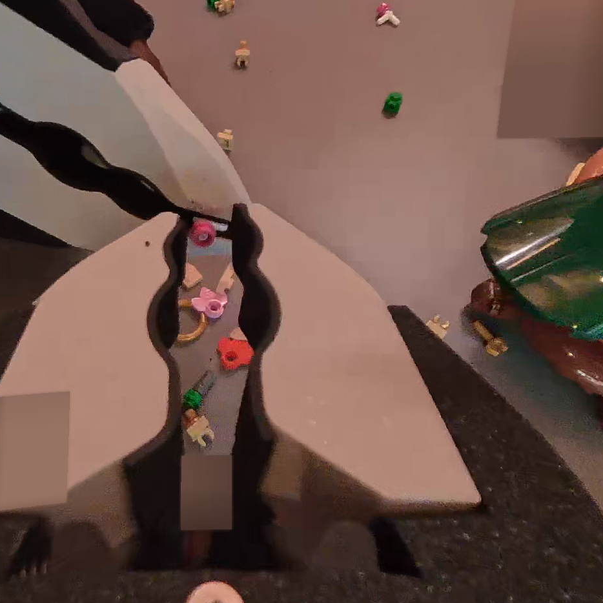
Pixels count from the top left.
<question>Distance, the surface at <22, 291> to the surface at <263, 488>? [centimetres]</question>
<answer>17.8</answer>
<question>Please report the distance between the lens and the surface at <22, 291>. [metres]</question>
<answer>0.208</answer>
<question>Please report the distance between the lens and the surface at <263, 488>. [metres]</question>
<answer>0.076</answer>
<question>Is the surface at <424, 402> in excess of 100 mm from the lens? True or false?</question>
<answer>false</answer>
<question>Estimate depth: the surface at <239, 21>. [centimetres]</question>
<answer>30.3</answer>
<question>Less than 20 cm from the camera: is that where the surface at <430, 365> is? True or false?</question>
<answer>true</answer>
